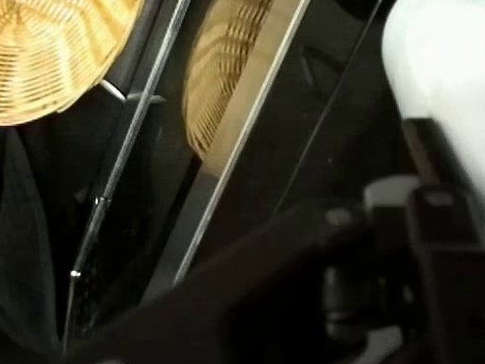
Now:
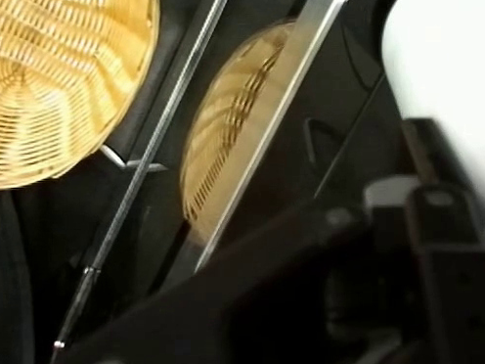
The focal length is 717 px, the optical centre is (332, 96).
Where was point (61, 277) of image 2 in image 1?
[70, 212]
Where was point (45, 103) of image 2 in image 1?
[42, 40]
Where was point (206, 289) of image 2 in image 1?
on the gripper
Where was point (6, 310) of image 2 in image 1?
[23, 241]
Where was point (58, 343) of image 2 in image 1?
[74, 273]
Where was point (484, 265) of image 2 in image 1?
on the gripper
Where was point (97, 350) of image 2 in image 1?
on the gripper
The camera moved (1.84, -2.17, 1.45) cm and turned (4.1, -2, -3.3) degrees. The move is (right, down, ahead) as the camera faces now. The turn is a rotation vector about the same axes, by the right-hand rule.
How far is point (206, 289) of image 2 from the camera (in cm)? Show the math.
Match in image 1: it moves with the camera, so can't triangulate
Depth ≈ 10.1 cm
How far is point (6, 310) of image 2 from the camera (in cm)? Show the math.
Match in image 1: (23, 241)
Lens distortion: small
Without the rotation = (23, 241) rotated by (-4.1, 2, 3.3) degrees = (38, 275)
Shift in y = 275 − 310 = -35 px
Pixels from centre = 275 − 96 = 179 px
Depth = (focal length × move down − pixels from centre × move ahead) ÷ shift = (717 × (-2.17) − 179 × 1.45) ÷ (-35) = (-1555.89 − 259.55) ÷ (-35) = -1815.44 ÷ (-35) = 51.9 cm
